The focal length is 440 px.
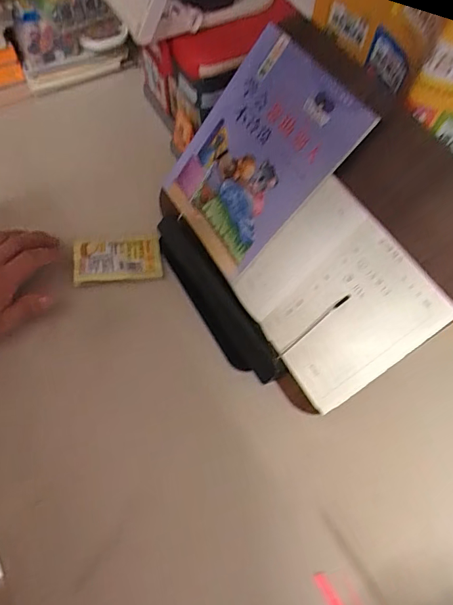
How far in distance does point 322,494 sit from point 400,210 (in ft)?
0.810

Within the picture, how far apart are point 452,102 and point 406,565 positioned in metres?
0.372

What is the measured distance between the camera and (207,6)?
43.1 centimetres

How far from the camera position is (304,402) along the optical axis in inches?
15.91

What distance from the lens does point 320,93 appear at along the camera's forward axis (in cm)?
37.5

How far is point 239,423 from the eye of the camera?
0.413 meters

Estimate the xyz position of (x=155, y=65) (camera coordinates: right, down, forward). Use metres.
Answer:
(-0.087, -0.292, 0.547)

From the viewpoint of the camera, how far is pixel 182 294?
471mm

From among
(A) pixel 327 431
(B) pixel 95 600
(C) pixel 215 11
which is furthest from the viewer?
(C) pixel 215 11

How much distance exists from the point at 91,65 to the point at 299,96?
361 millimetres

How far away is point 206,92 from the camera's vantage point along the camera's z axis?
451 millimetres

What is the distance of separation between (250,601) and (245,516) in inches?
2.37

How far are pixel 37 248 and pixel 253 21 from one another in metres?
0.326

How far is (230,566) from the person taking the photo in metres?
0.359

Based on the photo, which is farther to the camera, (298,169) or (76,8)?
(76,8)

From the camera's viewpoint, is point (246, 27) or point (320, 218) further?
point (246, 27)

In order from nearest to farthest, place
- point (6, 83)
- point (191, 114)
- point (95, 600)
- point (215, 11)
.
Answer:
1. point (95, 600)
2. point (215, 11)
3. point (191, 114)
4. point (6, 83)

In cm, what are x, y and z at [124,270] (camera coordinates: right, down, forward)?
(-10.9, -3.4, 47.4)

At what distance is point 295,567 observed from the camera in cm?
36.1

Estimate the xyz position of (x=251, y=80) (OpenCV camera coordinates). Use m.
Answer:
(0.023, -0.208, 0.416)

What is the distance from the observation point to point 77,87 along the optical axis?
62.0 cm

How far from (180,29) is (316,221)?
23.8 cm

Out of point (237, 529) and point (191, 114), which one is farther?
point (191, 114)
